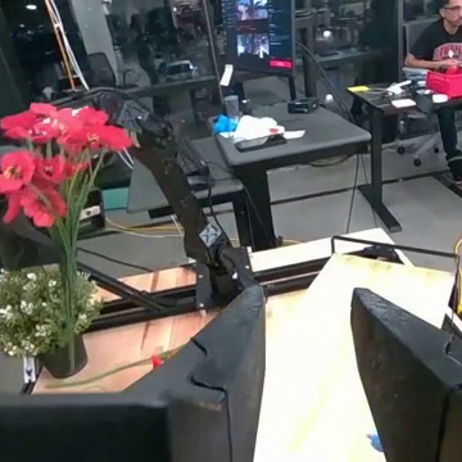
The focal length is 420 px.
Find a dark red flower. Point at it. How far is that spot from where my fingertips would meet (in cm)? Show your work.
Where the fingertips would meet: at (315, 302), depth ≈ 10.9 cm
Dark red flower: at (17, 164), depth ≈ 40.5 cm
Forward = object depth - fingertip depth = 40.5 - 10.9 = 29.6 cm
Right of the fingertips ≈ -26.4 cm
Down from the fingertips ≈ -8.4 cm
Distance = √(forward² + right² + down²) = √(29.6² + (-26.4)² + (-8.4)²) = 40.5 cm
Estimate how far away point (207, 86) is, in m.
3.448
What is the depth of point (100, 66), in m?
3.304
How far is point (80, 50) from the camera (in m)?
3.233
